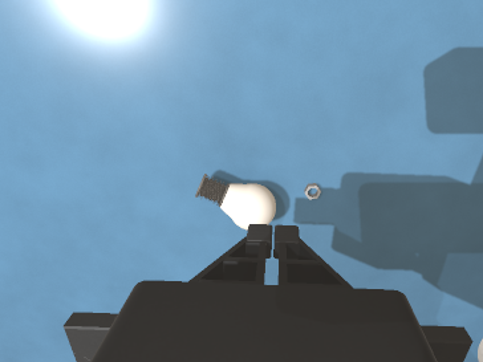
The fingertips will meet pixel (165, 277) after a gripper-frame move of 8.8 cm to the left, 8.9 cm down and 7.4 cm forward.
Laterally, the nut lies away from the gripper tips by 2.5 cm to the right.
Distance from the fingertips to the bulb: 5.6 cm.
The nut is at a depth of 22.5 cm.
